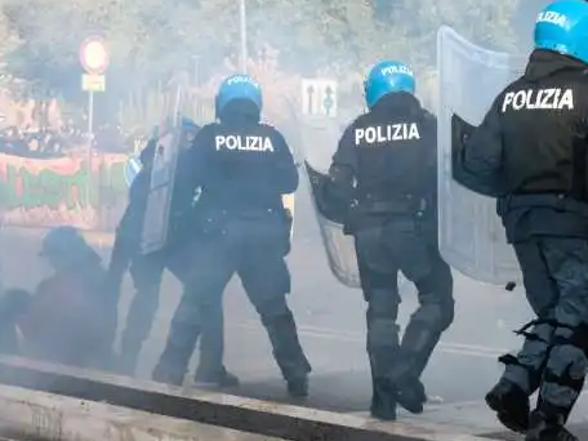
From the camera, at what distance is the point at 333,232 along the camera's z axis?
890 cm

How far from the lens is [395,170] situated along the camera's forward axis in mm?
7508

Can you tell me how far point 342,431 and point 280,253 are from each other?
5.56 feet

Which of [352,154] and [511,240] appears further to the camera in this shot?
[352,154]

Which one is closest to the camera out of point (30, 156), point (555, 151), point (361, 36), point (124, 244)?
point (555, 151)

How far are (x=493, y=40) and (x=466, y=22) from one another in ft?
2.10

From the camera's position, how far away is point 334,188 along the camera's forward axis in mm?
7694

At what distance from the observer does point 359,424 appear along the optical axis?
23.6 ft

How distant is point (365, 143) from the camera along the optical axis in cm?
760

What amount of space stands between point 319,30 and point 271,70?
2.44ft

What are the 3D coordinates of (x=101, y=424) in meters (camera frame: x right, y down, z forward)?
(-0.79, 0.84, 7.26)

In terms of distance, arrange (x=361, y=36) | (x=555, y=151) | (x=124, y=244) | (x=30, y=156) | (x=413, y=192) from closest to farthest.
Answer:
1. (x=555, y=151)
2. (x=413, y=192)
3. (x=124, y=244)
4. (x=361, y=36)
5. (x=30, y=156)

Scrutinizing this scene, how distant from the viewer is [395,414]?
24.6ft

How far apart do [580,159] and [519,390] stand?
0.83 m

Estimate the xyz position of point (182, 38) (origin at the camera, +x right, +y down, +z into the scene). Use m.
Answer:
(-0.85, -1.38, 13.44)

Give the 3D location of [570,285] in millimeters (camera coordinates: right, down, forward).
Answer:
(953, 224, 6125)

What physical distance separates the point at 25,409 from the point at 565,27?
9.87ft

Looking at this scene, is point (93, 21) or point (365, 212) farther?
point (93, 21)

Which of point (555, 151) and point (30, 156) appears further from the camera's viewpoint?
point (30, 156)

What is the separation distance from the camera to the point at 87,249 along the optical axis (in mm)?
10367

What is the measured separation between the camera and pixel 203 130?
28.4ft

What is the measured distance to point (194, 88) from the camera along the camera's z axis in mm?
13596

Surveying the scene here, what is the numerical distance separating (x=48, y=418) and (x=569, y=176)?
2.67 m
